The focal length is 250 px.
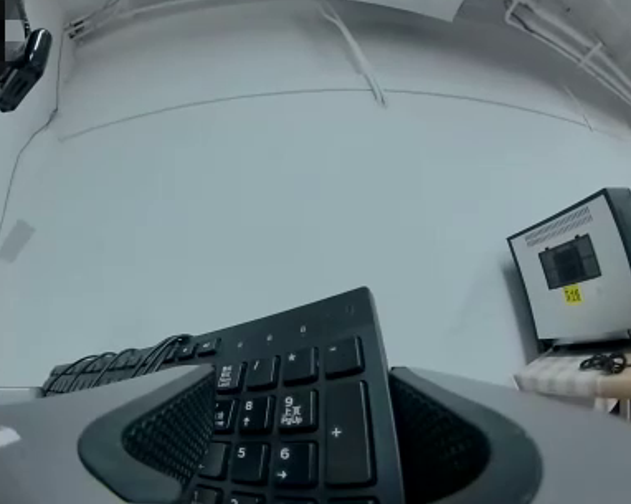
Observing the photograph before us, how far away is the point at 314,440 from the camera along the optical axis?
83mm

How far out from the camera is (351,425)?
0.275 feet

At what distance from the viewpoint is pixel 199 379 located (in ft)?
0.252

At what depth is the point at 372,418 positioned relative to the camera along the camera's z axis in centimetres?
8.4

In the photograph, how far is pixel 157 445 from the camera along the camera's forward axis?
5.1 centimetres

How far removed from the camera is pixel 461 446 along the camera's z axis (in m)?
0.049

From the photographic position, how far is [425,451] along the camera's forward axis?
6.4 centimetres

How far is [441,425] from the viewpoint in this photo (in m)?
0.060

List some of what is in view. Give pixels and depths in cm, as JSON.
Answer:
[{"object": "keyboard", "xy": [286, 443], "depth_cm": 8.5}]
